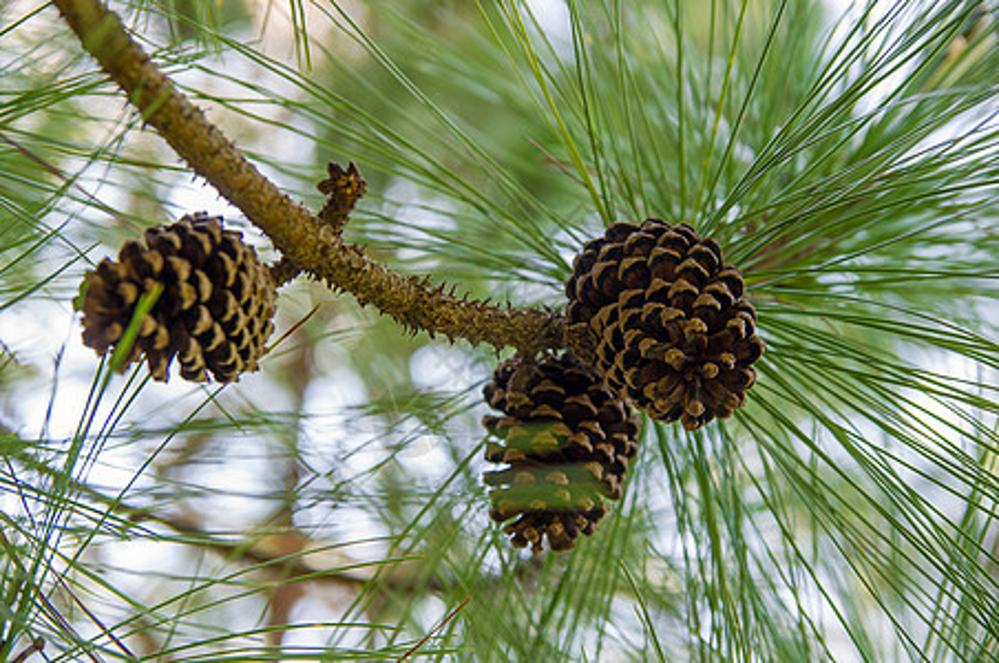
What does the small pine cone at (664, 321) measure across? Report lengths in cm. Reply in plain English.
In reality, the small pine cone at (664, 321) is 6.5 centimetres wide.
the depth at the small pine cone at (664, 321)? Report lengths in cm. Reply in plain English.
The estimated depth of the small pine cone at (664, 321) from the camera is 39.3 centimetres.
